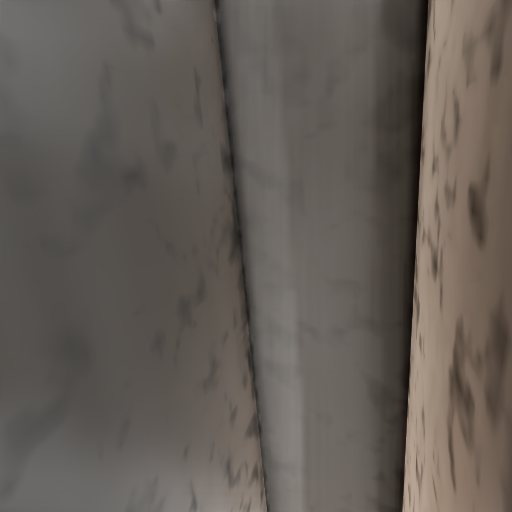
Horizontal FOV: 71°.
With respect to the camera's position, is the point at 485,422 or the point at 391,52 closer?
the point at 485,422

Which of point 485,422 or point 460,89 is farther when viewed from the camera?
point 460,89

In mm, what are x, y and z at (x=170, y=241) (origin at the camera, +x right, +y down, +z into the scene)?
(-42, -7, 173)

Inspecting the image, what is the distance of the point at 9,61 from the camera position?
0.314 feet

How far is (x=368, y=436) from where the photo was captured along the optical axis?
28.5 centimetres

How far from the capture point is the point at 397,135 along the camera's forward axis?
213 mm

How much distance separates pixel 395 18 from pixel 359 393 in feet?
0.820

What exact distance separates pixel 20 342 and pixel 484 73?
0.143 meters

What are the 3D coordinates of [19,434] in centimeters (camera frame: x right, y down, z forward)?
(-6.6, 5.0, 10.0)

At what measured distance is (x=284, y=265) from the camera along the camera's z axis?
0.261m

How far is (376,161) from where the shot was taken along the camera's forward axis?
0.221 meters

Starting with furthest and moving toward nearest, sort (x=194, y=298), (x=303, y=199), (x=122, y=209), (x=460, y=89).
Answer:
(x=303, y=199) → (x=194, y=298) → (x=122, y=209) → (x=460, y=89)

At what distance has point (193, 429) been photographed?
0.649ft

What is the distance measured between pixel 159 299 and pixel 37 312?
0.063m

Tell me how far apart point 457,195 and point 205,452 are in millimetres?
193

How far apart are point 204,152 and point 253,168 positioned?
4.8 cm

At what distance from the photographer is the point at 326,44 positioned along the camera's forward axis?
0.209 m

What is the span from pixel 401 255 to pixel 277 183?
3.75 inches

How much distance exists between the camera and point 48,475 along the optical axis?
0.356ft

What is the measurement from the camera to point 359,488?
30.5 centimetres

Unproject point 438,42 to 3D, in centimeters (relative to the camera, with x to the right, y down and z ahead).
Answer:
(8.0, -9.4, 15.7)

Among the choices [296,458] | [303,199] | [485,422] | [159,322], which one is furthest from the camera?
[296,458]

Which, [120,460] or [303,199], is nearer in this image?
[120,460]
